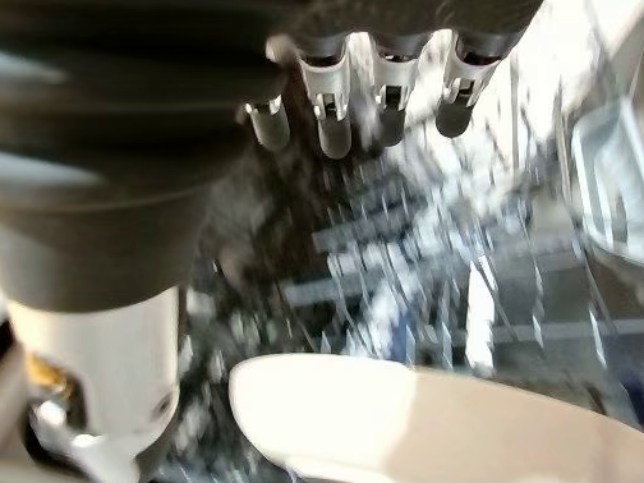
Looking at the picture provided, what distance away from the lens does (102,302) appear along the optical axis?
0.062 m

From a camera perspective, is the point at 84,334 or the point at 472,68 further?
the point at 472,68

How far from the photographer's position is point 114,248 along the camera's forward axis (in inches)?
2.31

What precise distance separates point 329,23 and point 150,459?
0.303ft

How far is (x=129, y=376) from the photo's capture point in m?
0.072

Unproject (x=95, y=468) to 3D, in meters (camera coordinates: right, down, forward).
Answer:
(-0.043, 0.043, 0.078)

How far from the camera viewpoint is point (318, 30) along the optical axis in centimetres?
7.7

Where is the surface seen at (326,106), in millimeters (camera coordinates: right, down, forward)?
(2, -50, 150)

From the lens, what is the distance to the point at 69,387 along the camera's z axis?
68 mm

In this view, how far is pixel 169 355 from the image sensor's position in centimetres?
7.6

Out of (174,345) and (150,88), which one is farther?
(174,345)

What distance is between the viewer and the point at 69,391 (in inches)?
2.71

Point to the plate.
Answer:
(444, 444)

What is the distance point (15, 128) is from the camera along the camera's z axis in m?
0.048

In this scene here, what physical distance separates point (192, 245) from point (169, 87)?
0.090ft

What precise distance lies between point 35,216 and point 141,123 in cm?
1.8

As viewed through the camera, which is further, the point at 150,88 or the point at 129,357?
the point at 129,357

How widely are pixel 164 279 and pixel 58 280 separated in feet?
0.047
